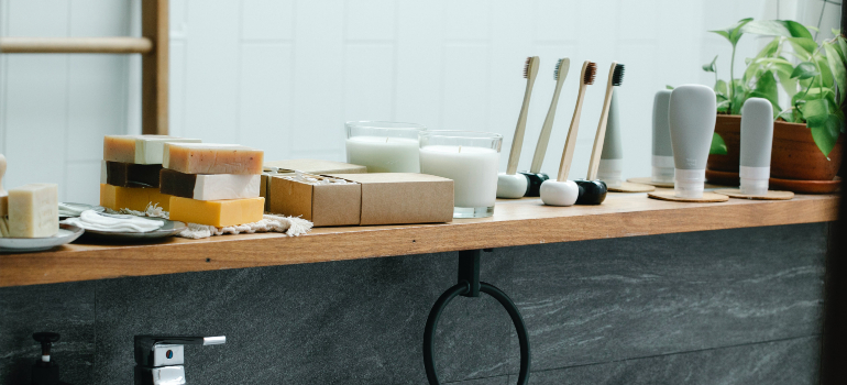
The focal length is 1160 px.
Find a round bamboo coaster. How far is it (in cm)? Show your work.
Position in the image: (758, 197)
Edges: (715, 191), (793, 197)
Apparent span = √((793 − 715)² + (197 − 191)²) = 78 px
True span ≈ 10.0 cm
Depth = focal length × true span ÷ apparent span = 1160 × 10.0 ÷ 78 = 148.7 cm
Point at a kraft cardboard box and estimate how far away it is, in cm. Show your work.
Position in the image: (364, 199)
Edges: (267, 199), (452, 199)
Apparent span = 452 − 267 = 185 px
True span ≈ 18.9 cm
Depth = focal length × true span ÷ apparent span = 1160 × 18.9 ÷ 185 = 118.5 cm
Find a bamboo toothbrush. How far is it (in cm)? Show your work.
Position in the image: (512, 176)
Edges: (508, 197), (534, 56)
Apparent span = √((534 − 508)² + (197 − 56)²) = 143 px
True span ≈ 17.3 cm
Depth = focal length × true span ÷ apparent span = 1160 × 17.3 ÷ 143 = 140.3 cm
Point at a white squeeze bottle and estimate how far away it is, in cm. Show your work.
Position in the image: (691, 136)
Edges: (688, 197), (694, 85)
Apparent span = √((694 − 688)² + (197 − 85)²) = 112 px
True span ≈ 13.3 cm
Depth = focal length × true span ÷ apparent span = 1160 × 13.3 ÷ 112 = 137.8 cm
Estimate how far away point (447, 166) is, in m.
1.242
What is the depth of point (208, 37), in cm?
180.1
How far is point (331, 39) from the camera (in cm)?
188.6
